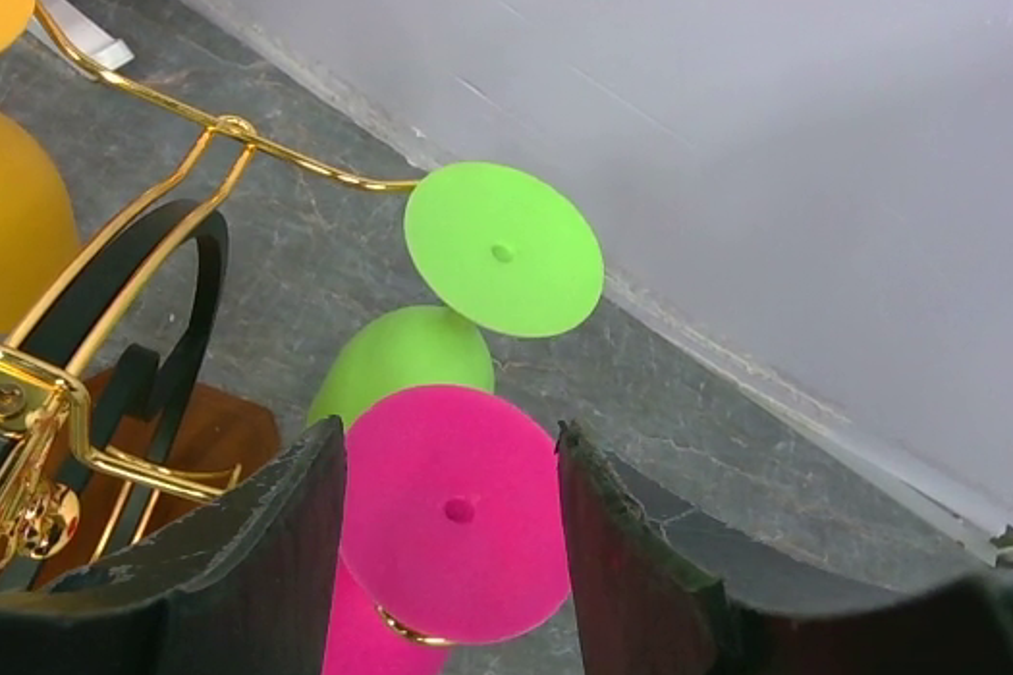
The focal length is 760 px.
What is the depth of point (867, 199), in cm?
44.9
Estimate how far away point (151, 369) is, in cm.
27.1
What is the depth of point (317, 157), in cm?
57.5
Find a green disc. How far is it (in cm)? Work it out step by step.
Pixel: (500, 245)
Endpoints: (407, 201), (599, 297)
Apparent size = √((599 − 407)² + (297 − 201)²) = 215 px
Physical size ≈ 7.6 cm
Distance = focal length × physical size / apparent size = 760 × 7.6 / 215 = 26.9 cm
